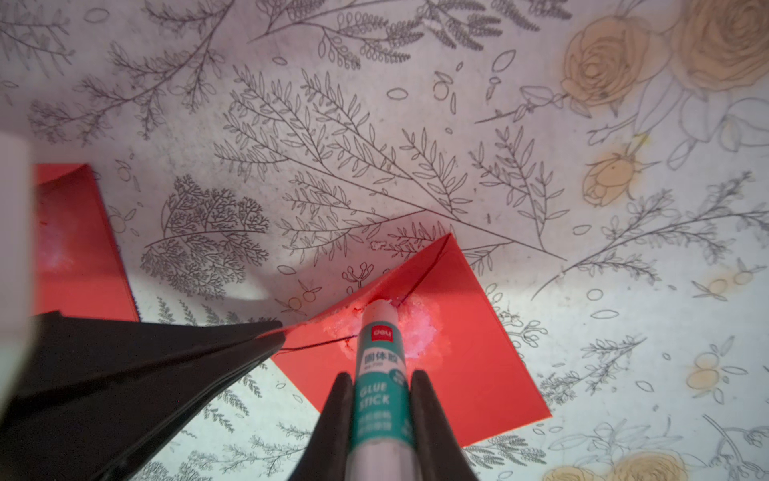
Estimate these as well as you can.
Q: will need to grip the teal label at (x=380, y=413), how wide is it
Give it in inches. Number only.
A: 0.6
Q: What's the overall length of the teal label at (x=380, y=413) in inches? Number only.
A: 1.4
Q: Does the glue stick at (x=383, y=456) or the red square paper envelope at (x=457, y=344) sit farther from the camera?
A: red square paper envelope
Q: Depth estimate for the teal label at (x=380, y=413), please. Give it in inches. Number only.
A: 2.7
